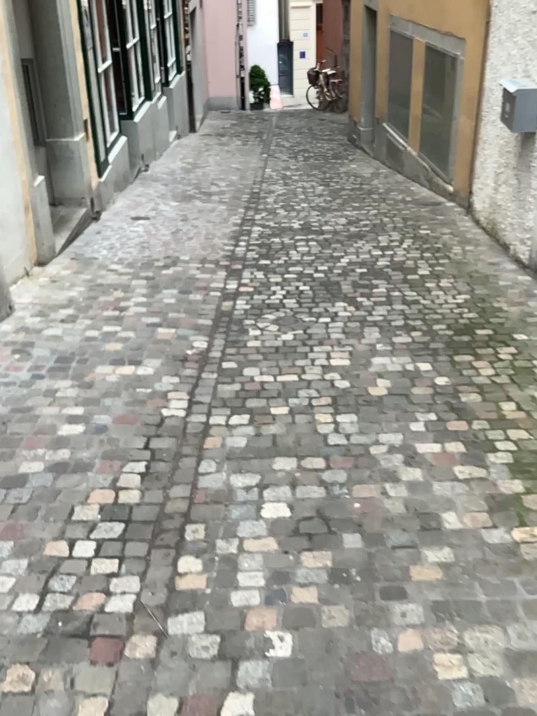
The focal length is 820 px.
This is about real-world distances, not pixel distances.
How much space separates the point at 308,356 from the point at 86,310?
1452 mm

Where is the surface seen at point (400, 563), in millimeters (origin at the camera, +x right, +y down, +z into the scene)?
(407, 631, 2537)

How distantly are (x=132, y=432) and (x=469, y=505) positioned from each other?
141 cm

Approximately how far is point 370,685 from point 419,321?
9.39ft

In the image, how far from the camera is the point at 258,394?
3786 mm

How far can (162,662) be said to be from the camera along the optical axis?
2.19 metres

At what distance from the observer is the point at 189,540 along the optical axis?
2.71 meters

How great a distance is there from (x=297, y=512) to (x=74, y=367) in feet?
5.54

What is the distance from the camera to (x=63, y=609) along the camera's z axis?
2388mm

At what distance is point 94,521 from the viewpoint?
2817mm

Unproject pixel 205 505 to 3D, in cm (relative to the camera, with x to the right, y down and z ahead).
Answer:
(-22, 52, 291)

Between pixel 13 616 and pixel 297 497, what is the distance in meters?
1.04

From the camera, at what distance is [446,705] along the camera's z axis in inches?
79.0

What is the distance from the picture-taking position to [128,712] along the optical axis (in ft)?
6.67

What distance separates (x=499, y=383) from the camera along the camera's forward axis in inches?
150

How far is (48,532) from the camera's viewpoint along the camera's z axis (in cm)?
275

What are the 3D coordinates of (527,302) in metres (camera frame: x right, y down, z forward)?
(1.56, -0.34, 4.97)
